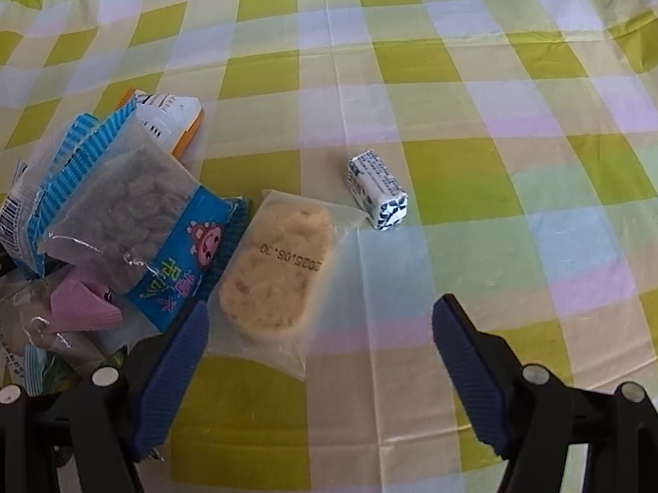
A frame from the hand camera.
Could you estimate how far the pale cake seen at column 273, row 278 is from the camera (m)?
Roughly 0.141 meters.
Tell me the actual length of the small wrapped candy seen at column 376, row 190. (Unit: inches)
Roughly 1.4 inches.
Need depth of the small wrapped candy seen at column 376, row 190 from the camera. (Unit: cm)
Roughly 15.8 centimeters.
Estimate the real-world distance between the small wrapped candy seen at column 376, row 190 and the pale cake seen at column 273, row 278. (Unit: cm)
Roughly 5.8 centimeters.
